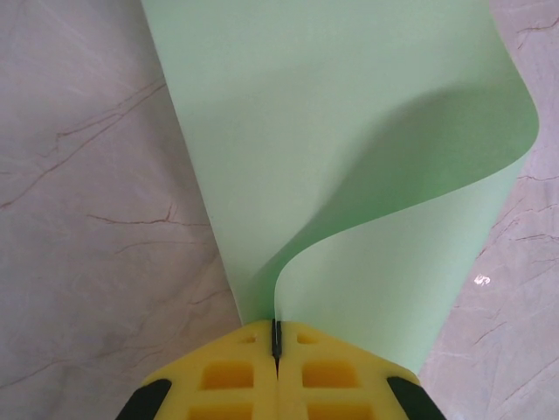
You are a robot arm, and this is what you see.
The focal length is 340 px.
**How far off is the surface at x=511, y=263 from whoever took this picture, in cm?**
13.2

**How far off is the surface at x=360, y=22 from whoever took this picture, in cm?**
9.1

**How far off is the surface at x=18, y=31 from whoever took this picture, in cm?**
6.3

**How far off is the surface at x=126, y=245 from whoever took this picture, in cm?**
7.7

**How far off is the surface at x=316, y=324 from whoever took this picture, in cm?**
9.7

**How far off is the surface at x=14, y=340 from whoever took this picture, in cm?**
7.1

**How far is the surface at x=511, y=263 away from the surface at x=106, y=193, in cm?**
14.3

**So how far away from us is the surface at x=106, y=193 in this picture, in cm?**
7.4

